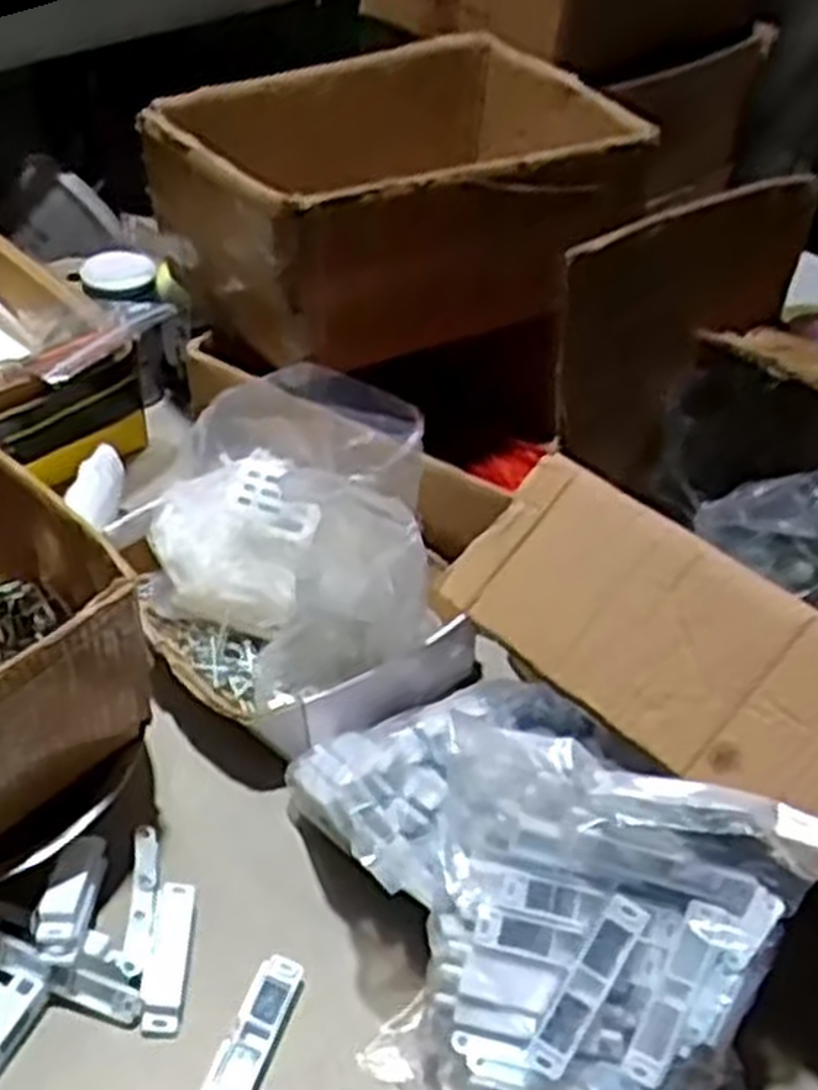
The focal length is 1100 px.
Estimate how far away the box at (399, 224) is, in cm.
87.3
